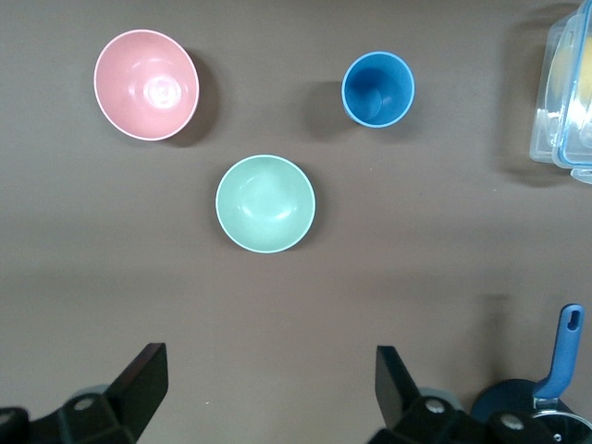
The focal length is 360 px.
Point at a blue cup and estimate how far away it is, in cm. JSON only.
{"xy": [376, 85], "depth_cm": 48.2}
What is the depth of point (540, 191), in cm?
53.1
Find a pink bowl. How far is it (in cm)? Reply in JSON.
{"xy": [146, 83], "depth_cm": 49.5}
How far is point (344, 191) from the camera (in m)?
0.536
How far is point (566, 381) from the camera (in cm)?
49.3
